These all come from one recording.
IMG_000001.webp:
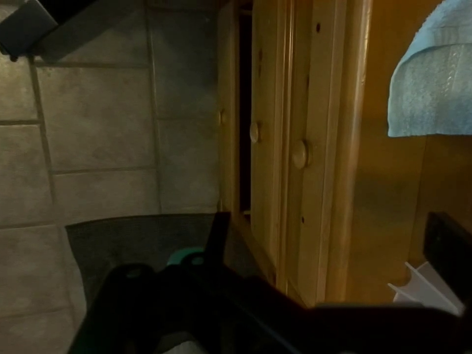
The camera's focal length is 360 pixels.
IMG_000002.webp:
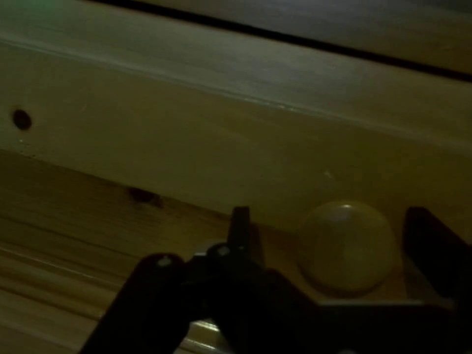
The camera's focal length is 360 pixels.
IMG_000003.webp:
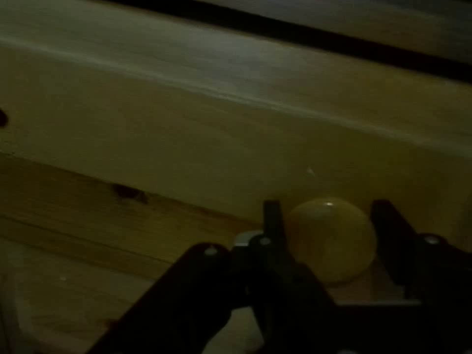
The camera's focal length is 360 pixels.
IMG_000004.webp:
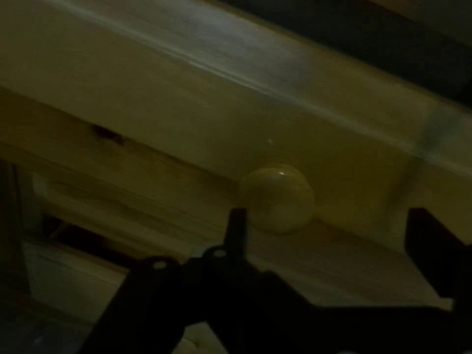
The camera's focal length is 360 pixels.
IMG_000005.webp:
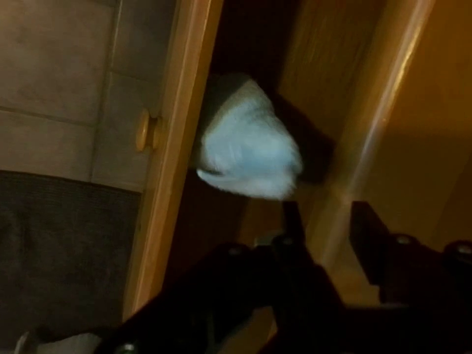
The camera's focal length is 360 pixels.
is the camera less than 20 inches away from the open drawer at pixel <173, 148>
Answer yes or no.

Yes.

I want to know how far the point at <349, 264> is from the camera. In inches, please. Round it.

About 10 inches.

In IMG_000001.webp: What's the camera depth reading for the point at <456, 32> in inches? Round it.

About 13 inches.

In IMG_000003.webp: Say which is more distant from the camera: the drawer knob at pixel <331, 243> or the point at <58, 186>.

The point at <58, 186>.

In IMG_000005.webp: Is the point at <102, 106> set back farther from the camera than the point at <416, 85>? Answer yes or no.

Yes.

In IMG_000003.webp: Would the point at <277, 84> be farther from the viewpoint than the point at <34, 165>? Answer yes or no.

No.

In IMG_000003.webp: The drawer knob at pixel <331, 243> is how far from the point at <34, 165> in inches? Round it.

About 6 inches.

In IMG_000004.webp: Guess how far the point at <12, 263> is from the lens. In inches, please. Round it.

About 24 inches.

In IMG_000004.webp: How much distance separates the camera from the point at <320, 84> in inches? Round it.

About 7 inches.

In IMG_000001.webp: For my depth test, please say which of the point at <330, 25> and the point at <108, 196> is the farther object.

The point at <108, 196>.

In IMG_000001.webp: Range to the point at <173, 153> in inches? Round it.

About 47 inches.

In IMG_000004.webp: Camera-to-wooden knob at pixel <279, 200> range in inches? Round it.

About 8 inches.

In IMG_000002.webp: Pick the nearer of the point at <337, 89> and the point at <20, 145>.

The point at <337, 89>.

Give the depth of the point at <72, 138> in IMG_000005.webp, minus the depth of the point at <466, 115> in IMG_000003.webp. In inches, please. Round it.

35 inches.

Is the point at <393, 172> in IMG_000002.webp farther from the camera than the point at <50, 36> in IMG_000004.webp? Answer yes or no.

No.

